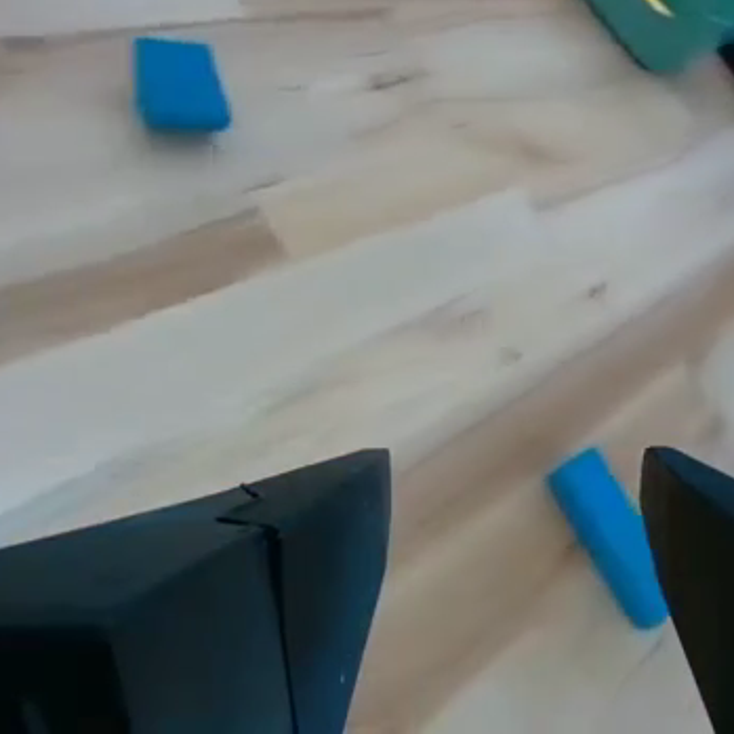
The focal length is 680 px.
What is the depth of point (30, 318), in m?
0.23
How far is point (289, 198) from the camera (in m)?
0.30
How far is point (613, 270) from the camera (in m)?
0.39
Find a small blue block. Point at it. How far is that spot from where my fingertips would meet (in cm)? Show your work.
Where the fingertips would meet: at (518, 482), depth ≈ 11.0 cm
Small blue block: at (179, 89), depth ≈ 27.5 cm
Ahead = object depth - fingertip depth = 27.5 - 11.0 = 16.5 cm
Right of the fingertips ≈ -12.2 cm
Down from the fingertips ≈ -13.0 cm
Total distance = √(ahead² + right² + down²) = √(16.5² + (-12.2)² + (-13.0)²) = 24.3 cm
